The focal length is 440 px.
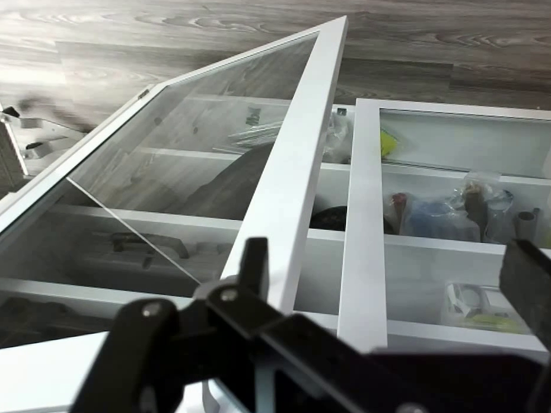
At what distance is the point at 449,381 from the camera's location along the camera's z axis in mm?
85

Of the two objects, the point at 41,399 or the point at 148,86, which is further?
the point at 148,86

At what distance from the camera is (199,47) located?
1377 mm

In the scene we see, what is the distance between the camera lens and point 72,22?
140.6cm

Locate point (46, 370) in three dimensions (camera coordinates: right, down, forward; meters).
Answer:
(-0.165, 0.119, 0.326)

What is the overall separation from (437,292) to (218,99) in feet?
2.836

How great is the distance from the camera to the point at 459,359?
0.304ft

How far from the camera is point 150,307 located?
10.7cm

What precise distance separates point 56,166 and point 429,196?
81.9 centimetres

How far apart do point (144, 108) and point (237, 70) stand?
1.025 feet

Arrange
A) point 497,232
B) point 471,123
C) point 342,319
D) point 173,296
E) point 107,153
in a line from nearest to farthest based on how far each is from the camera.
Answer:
point 342,319 < point 173,296 < point 497,232 < point 107,153 < point 471,123

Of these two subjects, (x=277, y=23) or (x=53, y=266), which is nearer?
(x=53, y=266)

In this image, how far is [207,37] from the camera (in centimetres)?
135.3

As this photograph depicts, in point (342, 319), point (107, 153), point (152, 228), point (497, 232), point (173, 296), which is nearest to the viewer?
point (342, 319)

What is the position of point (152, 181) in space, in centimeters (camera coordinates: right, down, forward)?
(-27.5, -5.7, 99.8)

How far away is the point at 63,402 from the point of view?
0.299 m

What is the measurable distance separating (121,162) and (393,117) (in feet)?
2.382

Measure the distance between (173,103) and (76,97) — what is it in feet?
1.522

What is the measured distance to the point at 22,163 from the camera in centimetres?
173.1

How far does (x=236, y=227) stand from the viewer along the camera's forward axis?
2.687 feet

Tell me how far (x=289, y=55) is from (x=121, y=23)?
0.584 metres

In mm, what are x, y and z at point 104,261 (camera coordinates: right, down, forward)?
(-310, 99, 813)

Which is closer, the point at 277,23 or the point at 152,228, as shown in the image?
the point at 152,228
